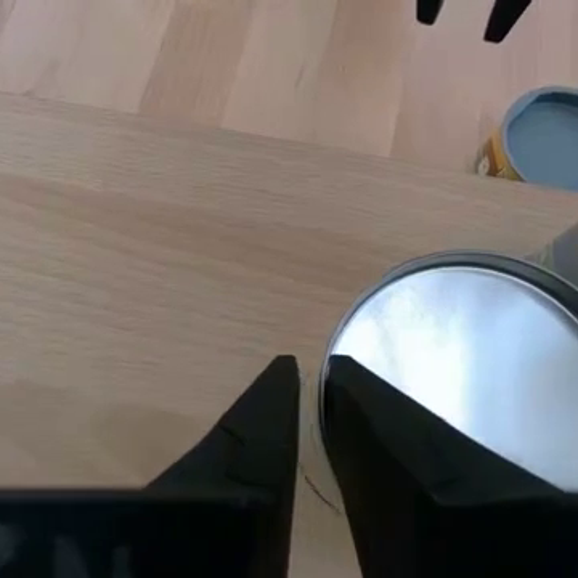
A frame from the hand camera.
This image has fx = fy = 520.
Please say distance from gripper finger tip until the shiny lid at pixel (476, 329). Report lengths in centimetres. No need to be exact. 4 centimeters
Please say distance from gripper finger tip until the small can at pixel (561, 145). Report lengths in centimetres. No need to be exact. 22 centimeters
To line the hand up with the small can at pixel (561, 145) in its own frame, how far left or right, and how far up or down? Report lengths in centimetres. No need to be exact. right by 14 centimeters; up by 3 centimeters
